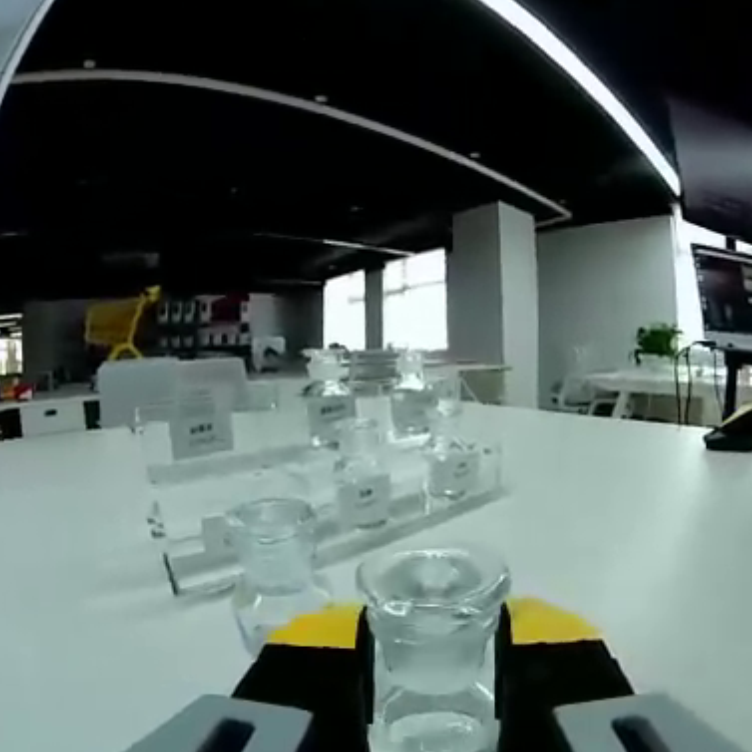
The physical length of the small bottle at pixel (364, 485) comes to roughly 3.5 inches.
